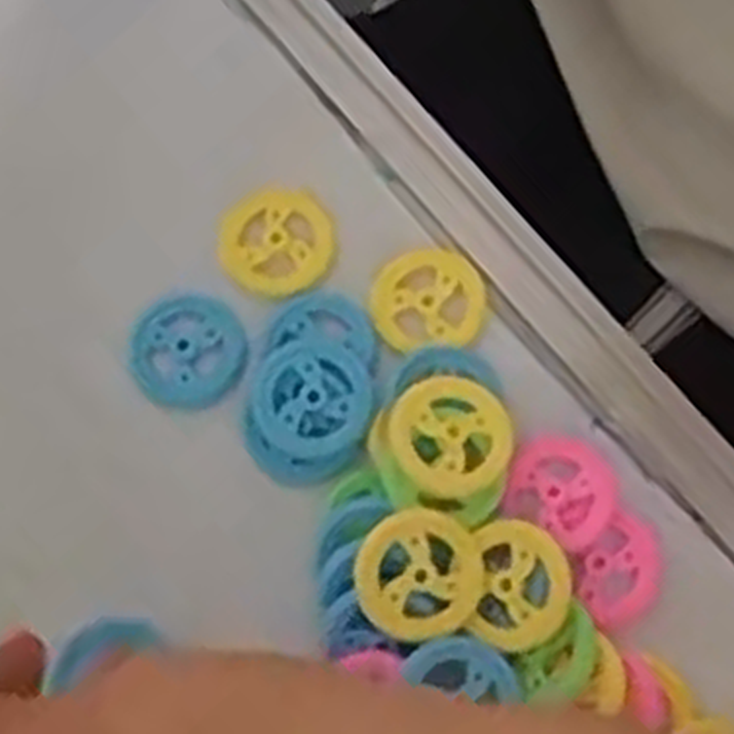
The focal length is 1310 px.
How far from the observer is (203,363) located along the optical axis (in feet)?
1.115

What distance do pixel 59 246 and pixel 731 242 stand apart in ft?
0.707

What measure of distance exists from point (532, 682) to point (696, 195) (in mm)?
191

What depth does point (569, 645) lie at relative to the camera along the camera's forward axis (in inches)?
12.00

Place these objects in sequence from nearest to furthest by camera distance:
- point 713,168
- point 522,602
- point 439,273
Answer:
point 522,602
point 439,273
point 713,168

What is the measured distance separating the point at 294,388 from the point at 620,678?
104mm

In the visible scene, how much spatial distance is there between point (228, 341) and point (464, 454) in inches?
2.85

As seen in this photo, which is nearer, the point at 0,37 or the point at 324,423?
the point at 324,423

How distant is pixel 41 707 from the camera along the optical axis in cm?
24.4

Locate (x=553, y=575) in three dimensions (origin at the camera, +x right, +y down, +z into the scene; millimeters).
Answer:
(44, 49, 306)

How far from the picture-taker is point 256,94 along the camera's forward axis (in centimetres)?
40.1

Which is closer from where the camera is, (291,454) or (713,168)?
(291,454)

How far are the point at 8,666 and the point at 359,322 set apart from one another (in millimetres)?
120

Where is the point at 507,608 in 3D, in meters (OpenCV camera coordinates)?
(0.033, 0.056, 0.307)

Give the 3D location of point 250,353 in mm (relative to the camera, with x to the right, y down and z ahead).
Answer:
(-30, -4, 340)

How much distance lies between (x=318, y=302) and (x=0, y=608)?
112 mm

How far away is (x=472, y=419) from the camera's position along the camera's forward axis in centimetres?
31.5

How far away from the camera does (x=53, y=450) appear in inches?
14.15

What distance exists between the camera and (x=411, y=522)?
0.307 m

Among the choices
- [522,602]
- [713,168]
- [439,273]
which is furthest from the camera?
[713,168]

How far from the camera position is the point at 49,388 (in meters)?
0.363

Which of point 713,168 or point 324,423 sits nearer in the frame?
point 324,423

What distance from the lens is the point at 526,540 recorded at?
0.308 m
